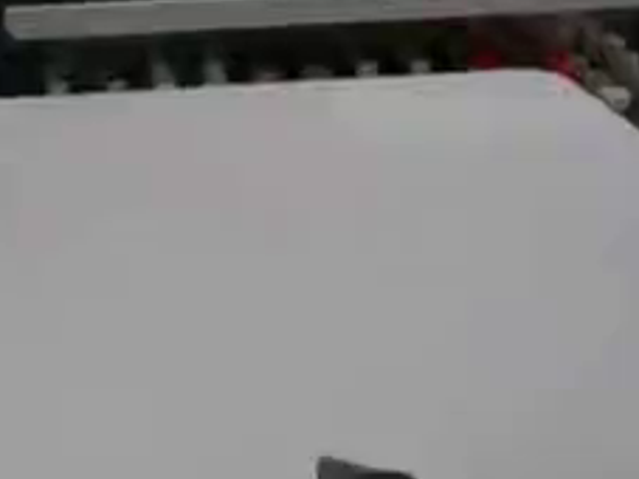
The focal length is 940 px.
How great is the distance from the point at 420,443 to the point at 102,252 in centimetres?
19.4

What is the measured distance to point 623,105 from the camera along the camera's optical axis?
131.6 cm

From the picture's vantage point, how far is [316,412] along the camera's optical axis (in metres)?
0.367

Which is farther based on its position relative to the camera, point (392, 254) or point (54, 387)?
point (392, 254)

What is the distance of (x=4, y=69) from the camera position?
1.090m

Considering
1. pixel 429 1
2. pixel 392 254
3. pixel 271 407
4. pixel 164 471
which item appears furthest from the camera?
pixel 429 1

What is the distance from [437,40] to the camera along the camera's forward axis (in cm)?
140.2

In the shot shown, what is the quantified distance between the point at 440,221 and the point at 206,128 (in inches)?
7.06

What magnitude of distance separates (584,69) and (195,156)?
879 millimetres

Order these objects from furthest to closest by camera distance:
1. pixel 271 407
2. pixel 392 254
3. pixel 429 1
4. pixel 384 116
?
1. pixel 429 1
2. pixel 384 116
3. pixel 392 254
4. pixel 271 407

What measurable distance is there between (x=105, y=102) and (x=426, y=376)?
35.4 centimetres

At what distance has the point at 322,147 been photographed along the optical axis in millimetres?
596

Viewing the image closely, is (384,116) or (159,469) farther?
(384,116)

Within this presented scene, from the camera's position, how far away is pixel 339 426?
1.179 ft

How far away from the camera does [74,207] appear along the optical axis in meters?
0.507

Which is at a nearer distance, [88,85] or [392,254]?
[392,254]

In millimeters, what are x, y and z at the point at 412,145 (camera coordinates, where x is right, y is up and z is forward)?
(54, 57, 607)

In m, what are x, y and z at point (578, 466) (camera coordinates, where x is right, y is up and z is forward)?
(0.090, -0.081, 0.353)

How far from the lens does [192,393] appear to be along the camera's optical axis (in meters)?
0.370

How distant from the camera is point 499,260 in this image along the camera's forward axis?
48.4cm

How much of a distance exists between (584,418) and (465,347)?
56 millimetres

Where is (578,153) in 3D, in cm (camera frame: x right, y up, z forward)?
(15.0, 5.0, 60.9)

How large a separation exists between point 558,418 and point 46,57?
1037mm
